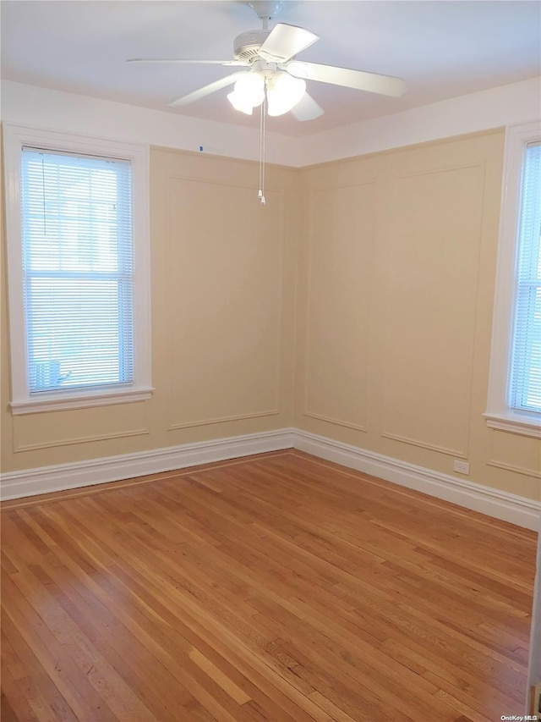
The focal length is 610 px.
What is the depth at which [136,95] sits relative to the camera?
13.5 feet

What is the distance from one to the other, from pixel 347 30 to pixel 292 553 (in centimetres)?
276

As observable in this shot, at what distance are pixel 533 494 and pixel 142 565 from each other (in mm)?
2437

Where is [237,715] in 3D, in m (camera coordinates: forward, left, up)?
(2.15, 0.12, -1.26)

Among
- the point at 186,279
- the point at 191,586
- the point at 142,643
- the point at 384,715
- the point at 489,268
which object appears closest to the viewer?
the point at 384,715

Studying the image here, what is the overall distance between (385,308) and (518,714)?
3.04 meters

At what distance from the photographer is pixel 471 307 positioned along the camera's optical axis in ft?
13.5

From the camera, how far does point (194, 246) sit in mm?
4871

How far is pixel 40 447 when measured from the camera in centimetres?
429

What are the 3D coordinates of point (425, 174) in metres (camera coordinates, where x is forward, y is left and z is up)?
(4.35, -1.11, 1.33)

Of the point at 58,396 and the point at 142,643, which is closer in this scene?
the point at 142,643

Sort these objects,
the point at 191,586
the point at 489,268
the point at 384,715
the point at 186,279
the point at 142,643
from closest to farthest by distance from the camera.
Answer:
the point at 384,715 < the point at 142,643 < the point at 191,586 < the point at 489,268 < the point at 186,279

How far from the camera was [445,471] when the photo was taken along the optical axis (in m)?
4.35

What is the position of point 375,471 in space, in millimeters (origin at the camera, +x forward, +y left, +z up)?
(4848, -840, -877)

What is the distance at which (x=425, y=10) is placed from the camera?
2.70 meters

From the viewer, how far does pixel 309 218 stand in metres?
5.34

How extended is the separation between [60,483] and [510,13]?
3.93 meters

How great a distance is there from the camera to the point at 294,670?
7.90 feet

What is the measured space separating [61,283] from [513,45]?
315 cm

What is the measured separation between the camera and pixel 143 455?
15.6 feet

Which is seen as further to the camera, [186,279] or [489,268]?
[186,279]

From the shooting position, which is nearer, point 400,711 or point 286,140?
point 400,711

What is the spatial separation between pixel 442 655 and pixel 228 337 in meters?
3.19
